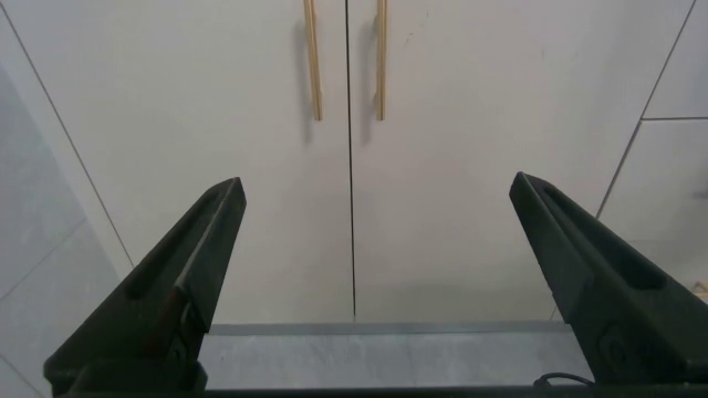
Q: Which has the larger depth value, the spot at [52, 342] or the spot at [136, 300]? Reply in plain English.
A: That would be the spot at [52, 342].
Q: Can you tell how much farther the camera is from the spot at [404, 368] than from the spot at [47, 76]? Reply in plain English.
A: Something like 300 mm.
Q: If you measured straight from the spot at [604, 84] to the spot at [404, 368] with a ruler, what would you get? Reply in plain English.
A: About 626 mm.
